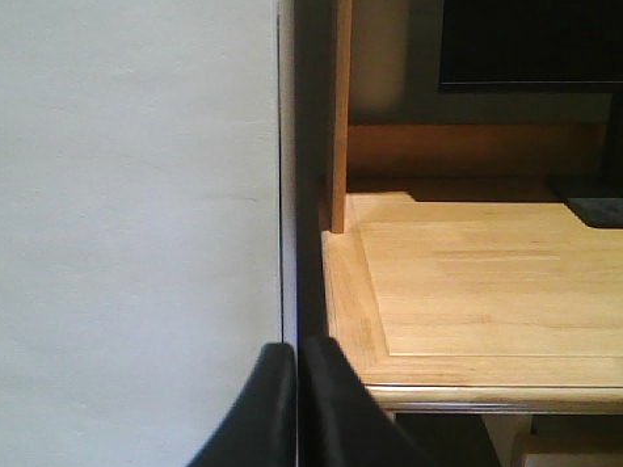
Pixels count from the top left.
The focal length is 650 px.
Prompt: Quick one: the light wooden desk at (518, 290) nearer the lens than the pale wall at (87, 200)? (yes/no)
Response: Yes

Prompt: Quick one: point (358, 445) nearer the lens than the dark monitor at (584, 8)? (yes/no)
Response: Yes

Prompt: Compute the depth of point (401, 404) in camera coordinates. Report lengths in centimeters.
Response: 49.8 cm.

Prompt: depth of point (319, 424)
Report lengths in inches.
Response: Point (319, 424) sits about 3.6 in away.

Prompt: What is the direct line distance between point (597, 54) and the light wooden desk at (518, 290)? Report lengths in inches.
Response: ~13.0 in

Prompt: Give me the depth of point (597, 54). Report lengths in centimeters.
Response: Somewhere near 78.1 cm.

